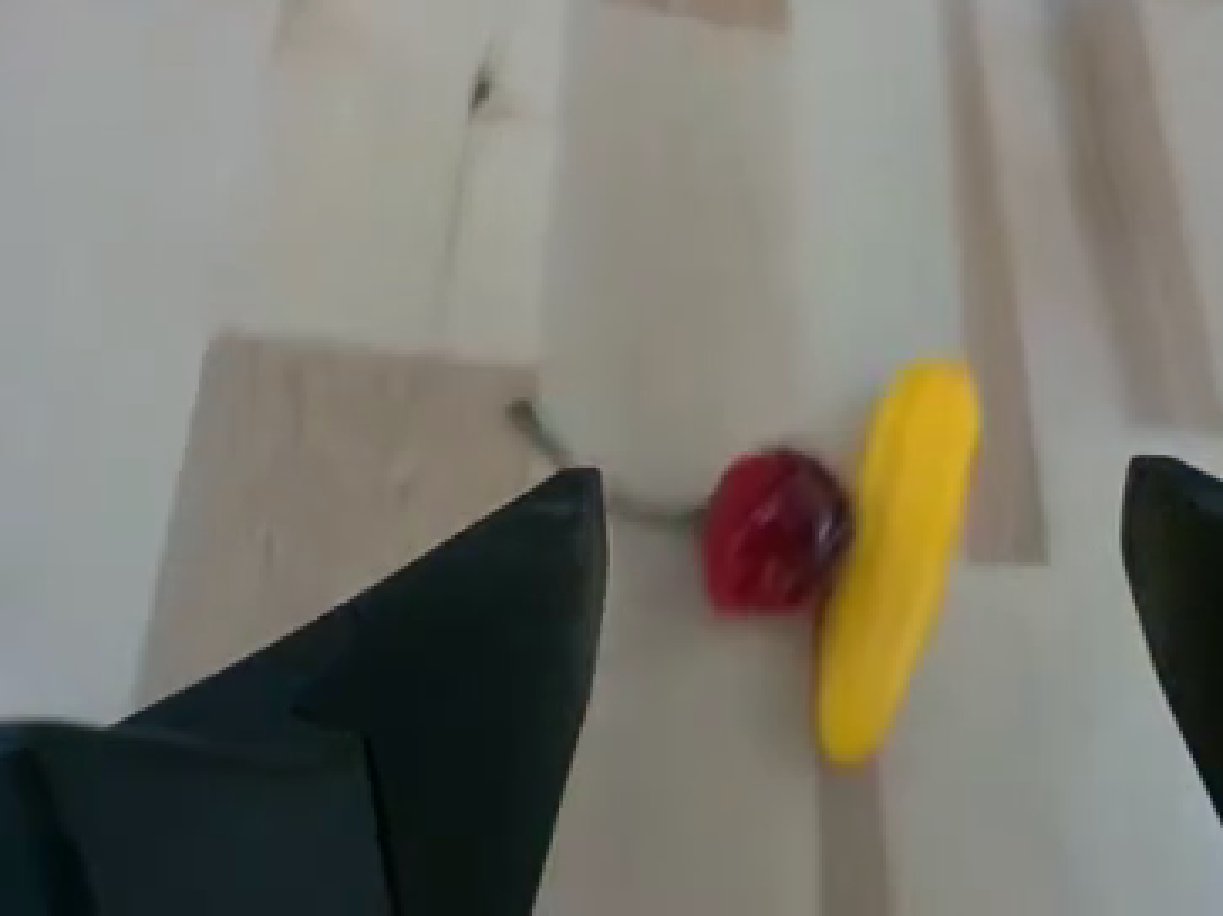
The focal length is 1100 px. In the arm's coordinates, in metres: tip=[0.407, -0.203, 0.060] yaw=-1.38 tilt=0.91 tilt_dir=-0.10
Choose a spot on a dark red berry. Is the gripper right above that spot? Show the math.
Dark red berry: at (773, 530)
Where the gripper would land: (684, 639)
Gap right in the image ≈ 0.007 m
Gap up in the image ≈ 0.012 m
Image right, in the arm's axes = (cos(yaw), sin(yaw)) = (cos(-1.38), sin(-1.38)) = (0.190, -0.982)
Image up, in the arm's axes = (-sin(yaw), cos(yaw)) = (0.982, 0.190)
Move = gap right × image right + gap up × image up = 0.007 × (0.190, -0.982) + 0.012 × (0.982, 0.190) = (0.013, -0.005) m
Target = tip + move = (0.407, -0.203) + (0.013, -0.005) = (0.420, -0.208) m
Length of the move = √(0.013² + (-0.005)²) = 0.014 m
Lined up (within 0.02 m)? 0.014 < 0.02, so yes
